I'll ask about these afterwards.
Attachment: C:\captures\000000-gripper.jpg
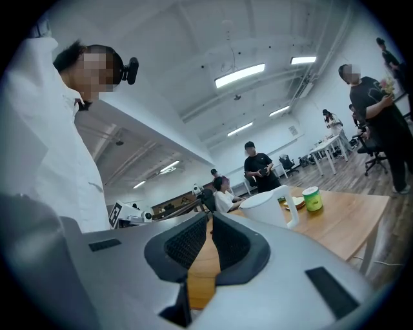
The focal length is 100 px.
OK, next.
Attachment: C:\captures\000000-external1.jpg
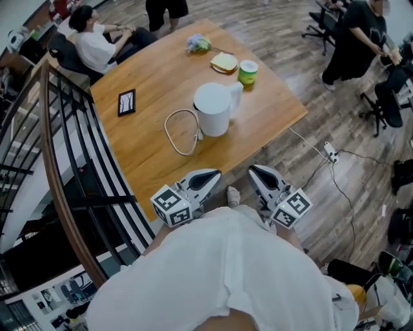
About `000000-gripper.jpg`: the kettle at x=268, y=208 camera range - 0.3 meters
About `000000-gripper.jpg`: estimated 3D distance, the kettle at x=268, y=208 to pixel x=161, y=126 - 1.8 meters
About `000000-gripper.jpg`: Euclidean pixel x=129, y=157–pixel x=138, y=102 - 3.3 meters
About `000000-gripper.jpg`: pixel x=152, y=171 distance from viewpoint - 5.2 meters
